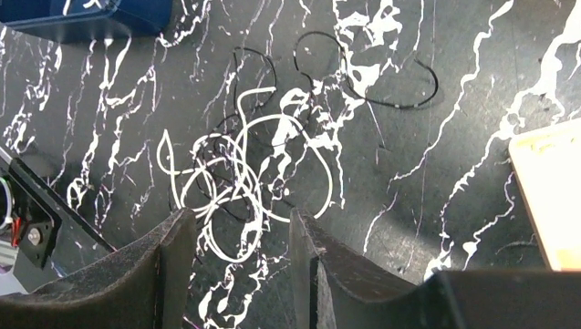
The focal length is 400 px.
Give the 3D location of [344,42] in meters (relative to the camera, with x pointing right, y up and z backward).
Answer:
(0.036, 0.082, -0.271)

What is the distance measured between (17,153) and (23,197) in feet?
0.186

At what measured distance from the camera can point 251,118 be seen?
0.999 ft

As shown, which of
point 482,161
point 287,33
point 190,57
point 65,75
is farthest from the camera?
point 65,75

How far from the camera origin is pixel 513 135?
8.95 inches

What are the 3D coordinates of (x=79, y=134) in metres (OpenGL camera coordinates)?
(-0.223, 0.032, -0.401)

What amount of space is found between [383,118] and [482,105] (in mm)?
56

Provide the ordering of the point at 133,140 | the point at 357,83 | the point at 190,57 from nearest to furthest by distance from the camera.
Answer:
the point at 357,83 < the point at 190,57 < the point at 133,140

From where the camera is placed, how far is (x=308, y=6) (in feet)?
0.929

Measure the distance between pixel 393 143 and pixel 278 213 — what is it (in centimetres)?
9.7

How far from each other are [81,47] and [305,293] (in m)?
0.405

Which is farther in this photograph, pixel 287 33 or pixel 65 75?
pixel 65 75

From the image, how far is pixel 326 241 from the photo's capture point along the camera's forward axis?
10.6 centimetres

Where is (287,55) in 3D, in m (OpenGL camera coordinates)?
(-0.003, 0.080, -0.291)

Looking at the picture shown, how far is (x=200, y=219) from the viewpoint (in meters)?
0.327

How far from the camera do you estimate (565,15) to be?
21.7 cm

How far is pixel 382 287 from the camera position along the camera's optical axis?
2.91 inches

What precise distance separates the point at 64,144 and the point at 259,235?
0.263m

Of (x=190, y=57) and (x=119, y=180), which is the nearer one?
(x=190, y=57)

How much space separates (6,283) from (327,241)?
21.16 inches

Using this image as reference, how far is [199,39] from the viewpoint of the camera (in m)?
0.328

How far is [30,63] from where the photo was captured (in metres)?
0.446

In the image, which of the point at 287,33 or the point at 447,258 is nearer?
the point at 447,258
